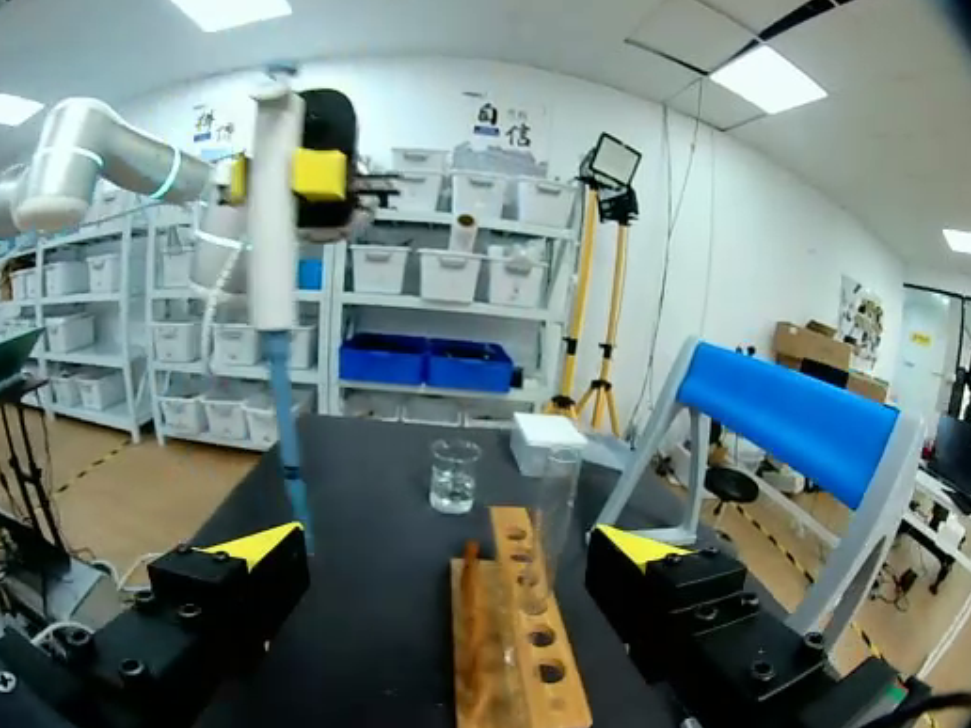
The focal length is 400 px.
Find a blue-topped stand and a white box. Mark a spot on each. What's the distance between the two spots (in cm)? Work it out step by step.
Blue-topped stand: at (791, 407), depth: about 22.4 cm
White box: at (377, 262), depth: about 181.1 cm
Gap across the image: about 88.2 cm
Depth gap = 181.1 - 22.4 = 158.7 cm
Total distance = sqrt(gap across the image^2 + depth gap^2) = sqrt(88.2^2 + 158.7^2) = 181.6 cm
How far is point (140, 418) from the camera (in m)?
2.029
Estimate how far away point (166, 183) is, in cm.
47.0
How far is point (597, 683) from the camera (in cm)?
24.9
